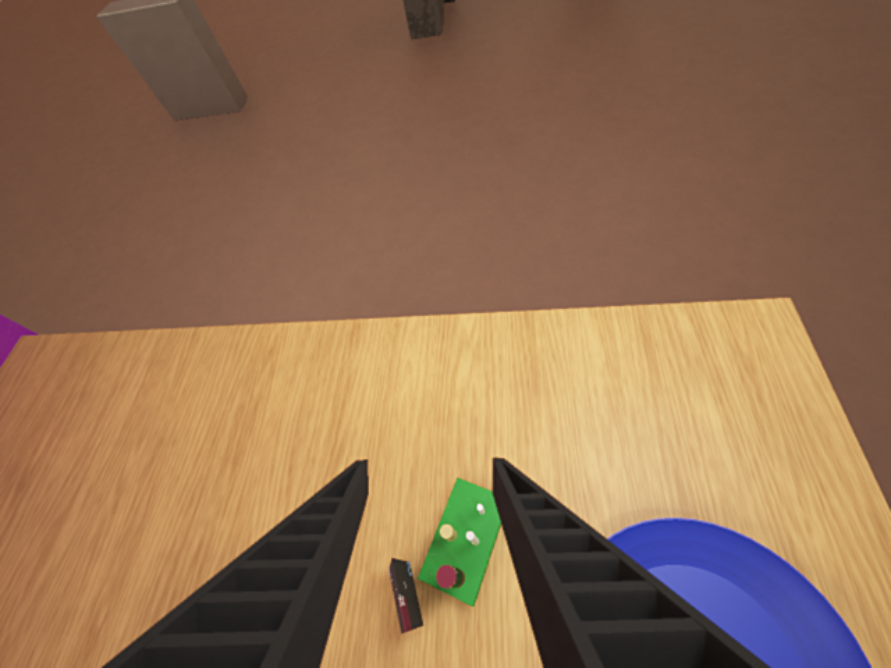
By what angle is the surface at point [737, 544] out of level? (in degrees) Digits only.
38
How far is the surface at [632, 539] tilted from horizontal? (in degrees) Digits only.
37
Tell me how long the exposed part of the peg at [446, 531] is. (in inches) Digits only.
0.9
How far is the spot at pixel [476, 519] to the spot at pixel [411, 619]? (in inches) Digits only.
3.1
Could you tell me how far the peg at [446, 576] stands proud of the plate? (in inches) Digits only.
1.9
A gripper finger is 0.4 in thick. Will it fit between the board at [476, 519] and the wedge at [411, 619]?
Nope
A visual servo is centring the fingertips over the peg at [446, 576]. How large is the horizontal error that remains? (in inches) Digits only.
1.2
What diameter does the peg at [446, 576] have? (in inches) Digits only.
0.5
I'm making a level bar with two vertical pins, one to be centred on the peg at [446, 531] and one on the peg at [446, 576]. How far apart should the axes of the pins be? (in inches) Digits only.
1.1
